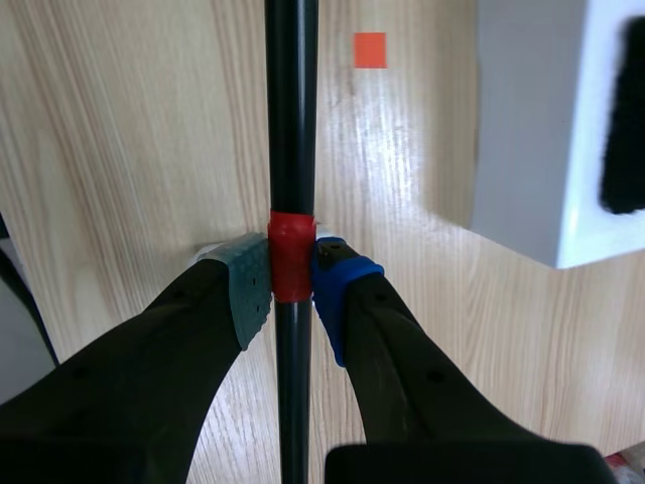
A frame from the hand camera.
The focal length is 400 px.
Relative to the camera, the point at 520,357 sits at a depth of 346 mm.
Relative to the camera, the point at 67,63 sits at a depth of 191 mm.
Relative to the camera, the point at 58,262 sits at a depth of 218 mm.
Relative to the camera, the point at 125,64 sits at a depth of 198 mm.
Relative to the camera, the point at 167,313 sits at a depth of 76 mm.
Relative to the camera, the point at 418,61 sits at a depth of 238 mm.
